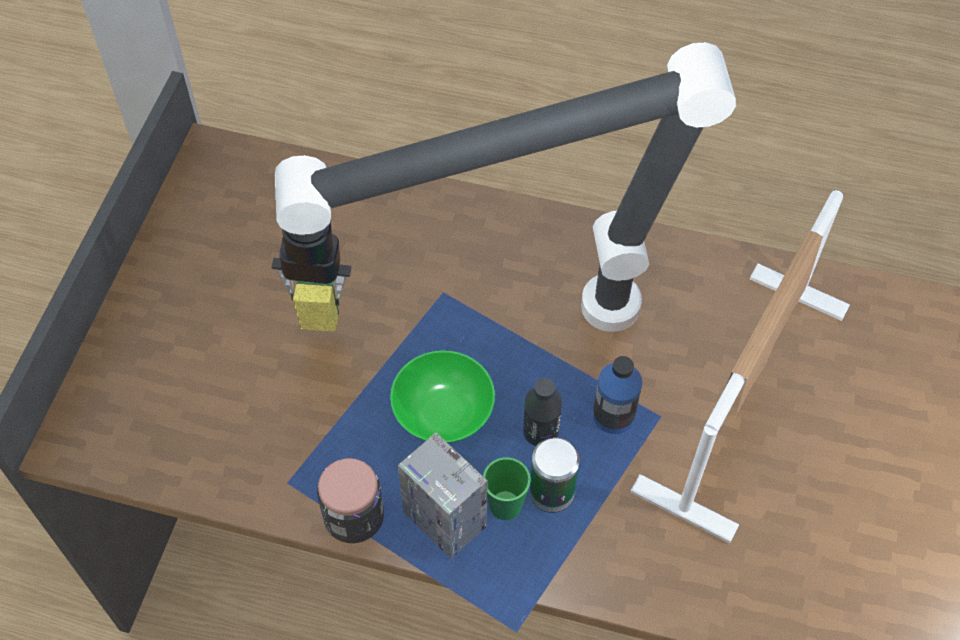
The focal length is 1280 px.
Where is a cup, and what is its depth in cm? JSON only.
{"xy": [506, 485], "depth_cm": 187.8}
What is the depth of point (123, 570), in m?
2.425
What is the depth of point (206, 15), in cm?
342.0
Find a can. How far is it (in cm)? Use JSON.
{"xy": [554, 474], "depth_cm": 177.7}
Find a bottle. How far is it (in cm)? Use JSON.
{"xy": [542, 412], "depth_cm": 184.8}
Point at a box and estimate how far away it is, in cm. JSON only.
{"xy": [443, 495], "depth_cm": 171.8}
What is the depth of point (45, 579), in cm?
259.0
